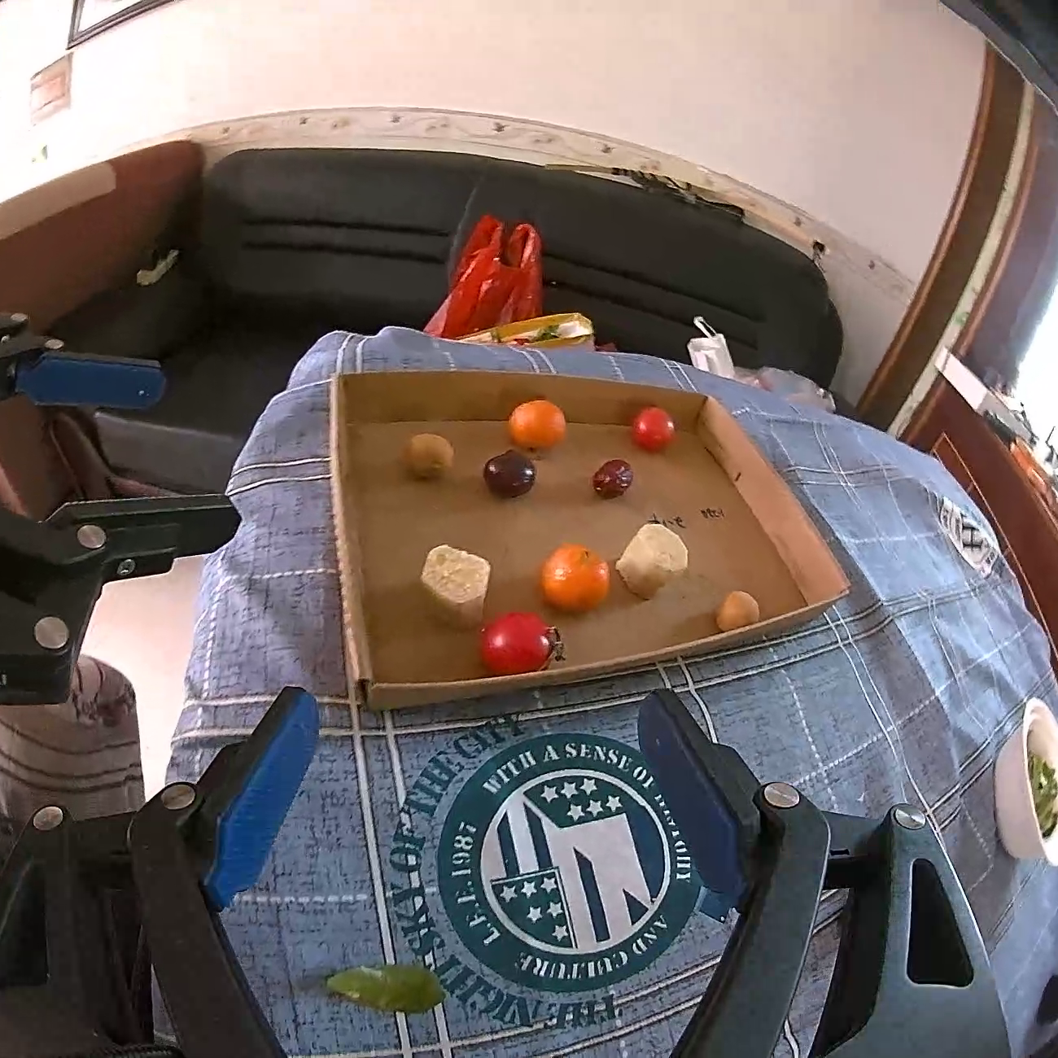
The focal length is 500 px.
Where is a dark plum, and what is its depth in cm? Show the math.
Position in the image: (508, 474)
Edge pixels: (487, 485), (534, 464)
Span in pixels = √((534 - 487)² + (485 - 464)²) = 51 px
Physical span ≈ 3.1 cm
Depth = focal length · physical span / span in pixels = 500 · 3.1 / 51 = 30.4 cm
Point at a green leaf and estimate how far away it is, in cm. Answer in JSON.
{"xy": [389, 985], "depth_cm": 13.1}
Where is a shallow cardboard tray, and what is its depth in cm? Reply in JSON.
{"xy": [544, 679], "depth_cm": 20.3}
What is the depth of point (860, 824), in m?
0.061
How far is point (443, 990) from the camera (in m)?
0.136
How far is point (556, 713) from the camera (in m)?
0.224
